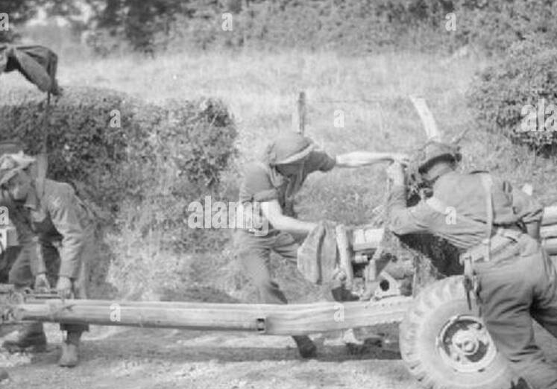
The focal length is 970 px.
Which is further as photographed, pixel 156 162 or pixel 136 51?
pixel 136 51

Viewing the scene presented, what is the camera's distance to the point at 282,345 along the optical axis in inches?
314

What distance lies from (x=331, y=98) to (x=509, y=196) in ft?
26.3

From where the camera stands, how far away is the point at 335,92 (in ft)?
46.2

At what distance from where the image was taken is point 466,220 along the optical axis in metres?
5.82

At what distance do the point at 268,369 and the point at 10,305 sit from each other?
6.56 feet

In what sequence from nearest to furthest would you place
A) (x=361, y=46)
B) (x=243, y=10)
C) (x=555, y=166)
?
1. (x=555, y=166)
2. (x=361, y=46)
3. (x=243, y=10)

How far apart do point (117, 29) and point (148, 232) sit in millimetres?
13311

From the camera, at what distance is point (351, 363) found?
725 centimetres

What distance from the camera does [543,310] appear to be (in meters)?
5.73

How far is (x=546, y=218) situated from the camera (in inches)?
263

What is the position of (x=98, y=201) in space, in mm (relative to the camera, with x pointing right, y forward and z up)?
(-1992, 10612, -76)

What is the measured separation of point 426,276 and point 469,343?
2.59 feet

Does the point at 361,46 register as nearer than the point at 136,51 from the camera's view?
Yes

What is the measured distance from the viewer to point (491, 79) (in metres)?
11.4

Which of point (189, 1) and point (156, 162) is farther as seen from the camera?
point (189, 1)

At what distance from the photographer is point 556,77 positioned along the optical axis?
11132mm

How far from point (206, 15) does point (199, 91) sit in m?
6.92

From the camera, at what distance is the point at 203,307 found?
6779mm

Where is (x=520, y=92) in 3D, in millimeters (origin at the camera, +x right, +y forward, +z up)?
(2710, 11124, 1137)

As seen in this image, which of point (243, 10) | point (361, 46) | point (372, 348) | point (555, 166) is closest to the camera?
point (372, 348)

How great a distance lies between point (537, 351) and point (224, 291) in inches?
181

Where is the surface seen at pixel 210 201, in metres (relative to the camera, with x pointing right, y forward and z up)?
(-0.73, 10.36, -0.08)
